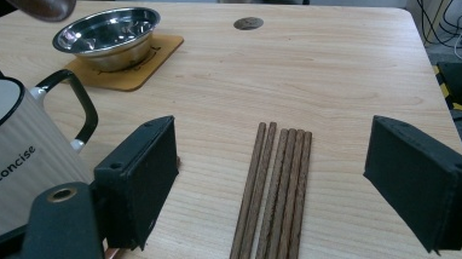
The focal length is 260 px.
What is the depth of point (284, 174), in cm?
20.6
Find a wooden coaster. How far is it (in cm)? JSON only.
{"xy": [125, 80], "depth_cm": 33.0}
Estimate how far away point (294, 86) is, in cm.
29.9
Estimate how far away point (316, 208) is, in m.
0.191
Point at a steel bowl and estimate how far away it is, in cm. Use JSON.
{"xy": [107, 38], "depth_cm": 38.6}
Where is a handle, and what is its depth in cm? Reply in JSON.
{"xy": [64, 74], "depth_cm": 20.2}
